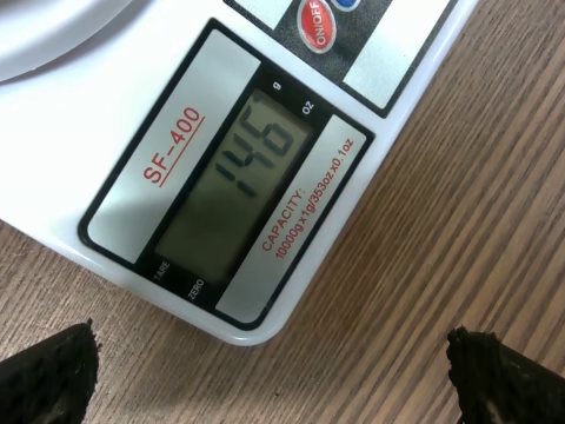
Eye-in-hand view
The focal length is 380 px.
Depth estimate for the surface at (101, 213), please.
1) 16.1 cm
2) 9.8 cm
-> 2)
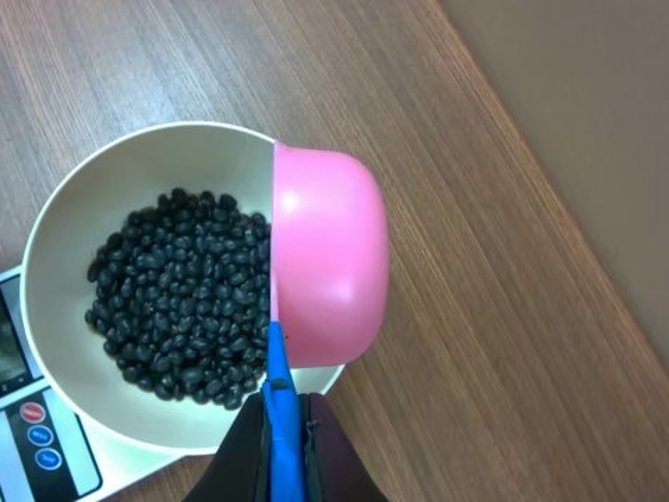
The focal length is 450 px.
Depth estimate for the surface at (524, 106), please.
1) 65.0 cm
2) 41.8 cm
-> 2)
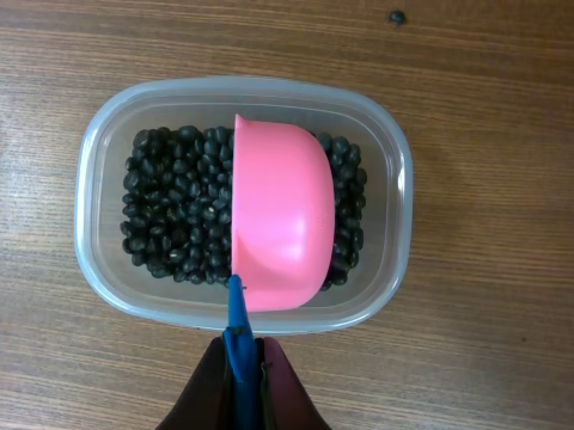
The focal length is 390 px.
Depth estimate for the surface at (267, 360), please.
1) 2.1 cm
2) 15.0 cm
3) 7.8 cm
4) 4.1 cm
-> 3)
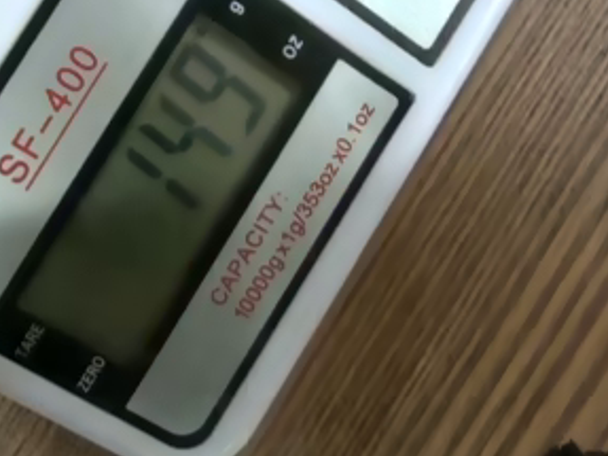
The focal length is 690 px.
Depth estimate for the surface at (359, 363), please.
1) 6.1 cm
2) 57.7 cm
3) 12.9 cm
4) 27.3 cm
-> 3)
